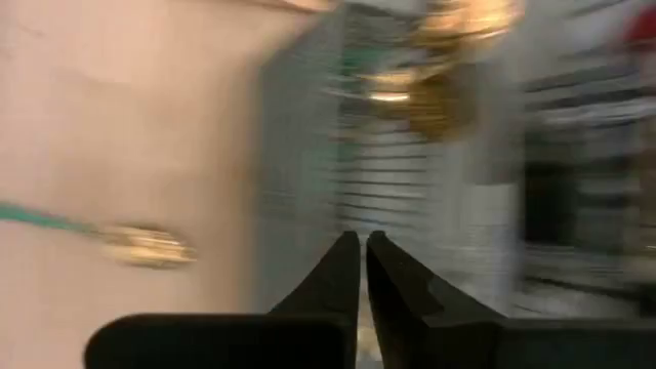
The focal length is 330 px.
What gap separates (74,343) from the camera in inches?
9.73

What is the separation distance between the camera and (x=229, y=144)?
1.041 ft

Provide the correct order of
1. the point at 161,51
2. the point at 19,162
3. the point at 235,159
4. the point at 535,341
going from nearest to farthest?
the point at 535,341 < the point at 19,162 < the point at 161,51 < the point at 235,159

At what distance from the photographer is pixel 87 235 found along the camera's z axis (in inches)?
9.87

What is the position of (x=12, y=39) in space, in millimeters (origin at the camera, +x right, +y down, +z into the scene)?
(-213, -99, 222)

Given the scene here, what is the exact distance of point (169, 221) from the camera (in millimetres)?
286

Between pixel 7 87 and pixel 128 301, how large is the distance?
0.176 metres

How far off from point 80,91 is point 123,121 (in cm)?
3.4

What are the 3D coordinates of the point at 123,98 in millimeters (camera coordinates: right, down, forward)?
(-164, -70, 262)

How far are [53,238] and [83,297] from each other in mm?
50

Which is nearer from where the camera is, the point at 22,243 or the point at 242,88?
the point at 22,243

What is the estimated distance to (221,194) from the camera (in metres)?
0.314

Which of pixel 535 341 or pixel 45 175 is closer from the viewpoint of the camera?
pixel 535 341

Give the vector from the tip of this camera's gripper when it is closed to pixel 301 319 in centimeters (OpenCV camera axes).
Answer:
(-1.3, -0.5, -7.5)

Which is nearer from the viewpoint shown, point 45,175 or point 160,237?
point 45,175

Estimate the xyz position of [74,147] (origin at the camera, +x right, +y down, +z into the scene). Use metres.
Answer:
(-0.190, -0.030, 0.244)

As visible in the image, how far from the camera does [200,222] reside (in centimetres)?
30.2

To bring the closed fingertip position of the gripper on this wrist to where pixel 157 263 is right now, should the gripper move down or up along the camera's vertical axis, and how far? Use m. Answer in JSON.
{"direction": "down", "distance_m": 0.048}

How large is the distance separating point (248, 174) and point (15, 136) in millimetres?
172

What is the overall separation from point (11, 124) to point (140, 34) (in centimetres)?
11.2

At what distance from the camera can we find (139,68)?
10.58 inches

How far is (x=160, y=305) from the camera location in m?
0.283

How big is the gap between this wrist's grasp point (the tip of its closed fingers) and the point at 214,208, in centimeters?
23.3

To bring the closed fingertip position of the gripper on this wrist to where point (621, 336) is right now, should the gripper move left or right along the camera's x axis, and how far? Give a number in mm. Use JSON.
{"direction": "right", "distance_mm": 20}

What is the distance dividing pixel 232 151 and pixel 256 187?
43mm

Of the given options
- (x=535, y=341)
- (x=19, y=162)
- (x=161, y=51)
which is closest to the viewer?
(x=535, y=341)

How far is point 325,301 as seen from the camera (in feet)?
0.201
